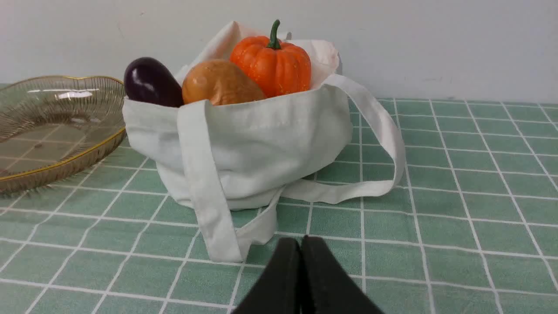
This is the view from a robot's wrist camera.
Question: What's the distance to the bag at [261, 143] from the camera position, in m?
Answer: Looks like 0.311 metres.

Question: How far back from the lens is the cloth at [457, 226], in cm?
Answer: Maybe 35.4 centimetres.

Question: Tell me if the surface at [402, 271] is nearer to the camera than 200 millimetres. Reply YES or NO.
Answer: NO

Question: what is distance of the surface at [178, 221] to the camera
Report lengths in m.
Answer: Around 0.360 metres.

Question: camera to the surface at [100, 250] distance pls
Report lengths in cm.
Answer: It's roughly 33.2 centimetres from the lens.

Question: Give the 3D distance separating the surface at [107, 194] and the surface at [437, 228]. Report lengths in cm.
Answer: I get 31.4 centimetres.

